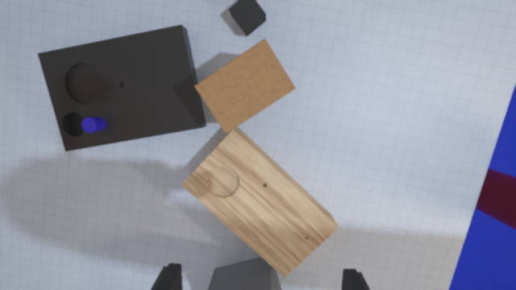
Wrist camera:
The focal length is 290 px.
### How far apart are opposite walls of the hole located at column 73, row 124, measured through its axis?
2.9 cm.

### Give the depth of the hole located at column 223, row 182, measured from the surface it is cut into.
0.5 cm.

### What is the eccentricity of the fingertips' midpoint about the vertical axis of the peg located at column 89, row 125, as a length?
20.7 cm.

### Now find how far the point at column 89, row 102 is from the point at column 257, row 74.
22.7 cm.

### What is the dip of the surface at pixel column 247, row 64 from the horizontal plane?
0 degrees.

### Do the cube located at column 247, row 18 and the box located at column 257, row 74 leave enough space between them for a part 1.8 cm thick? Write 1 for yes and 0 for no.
1

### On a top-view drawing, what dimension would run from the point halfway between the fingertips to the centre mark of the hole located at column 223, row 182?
5.1 cm.

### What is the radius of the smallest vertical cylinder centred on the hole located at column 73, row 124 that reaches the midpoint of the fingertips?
23.8 cm.

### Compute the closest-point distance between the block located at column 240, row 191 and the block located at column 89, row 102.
2.7 cm.

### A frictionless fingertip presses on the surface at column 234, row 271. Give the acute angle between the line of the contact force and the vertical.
90 degrees.

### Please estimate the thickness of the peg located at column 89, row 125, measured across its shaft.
1.7 cm.

